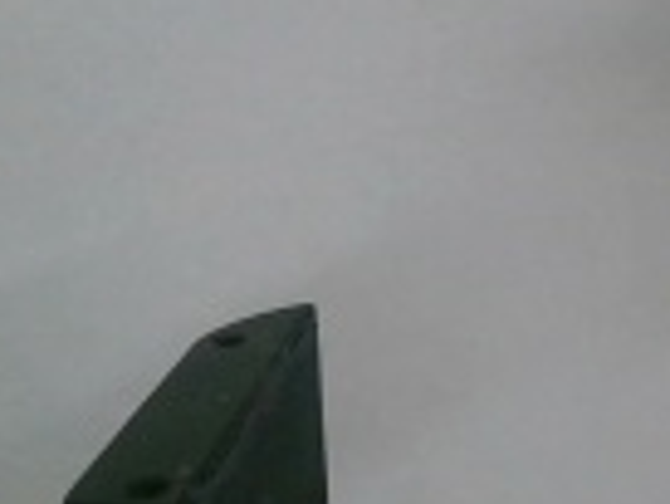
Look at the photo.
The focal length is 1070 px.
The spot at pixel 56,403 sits 0.155m from the camera.
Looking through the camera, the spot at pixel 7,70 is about 0.179m away.
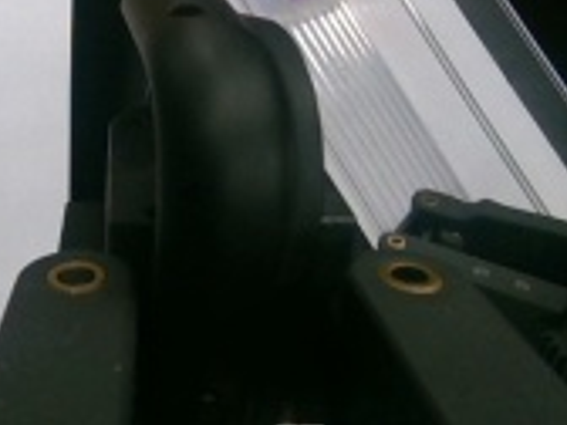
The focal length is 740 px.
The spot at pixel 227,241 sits 0.075m from the camera.
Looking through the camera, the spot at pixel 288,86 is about 0.079m away.
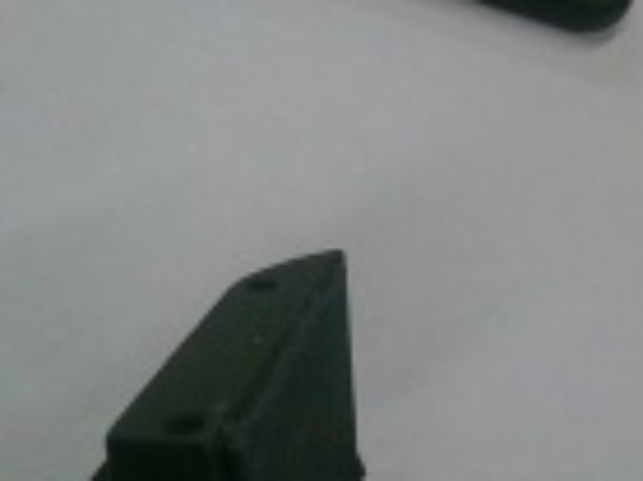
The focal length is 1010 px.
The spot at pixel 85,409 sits 0.149m from the camera.
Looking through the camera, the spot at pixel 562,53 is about 0.208m away.
